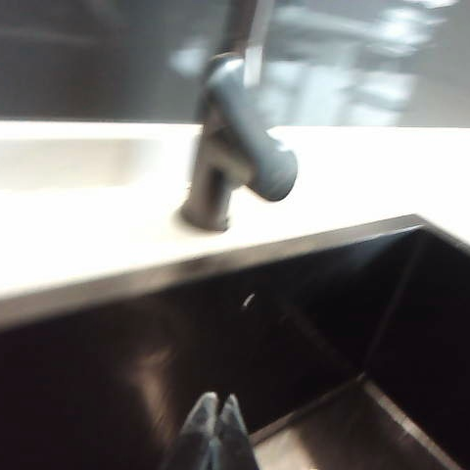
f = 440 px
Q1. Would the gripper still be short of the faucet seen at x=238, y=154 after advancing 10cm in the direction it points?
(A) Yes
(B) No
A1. (A)

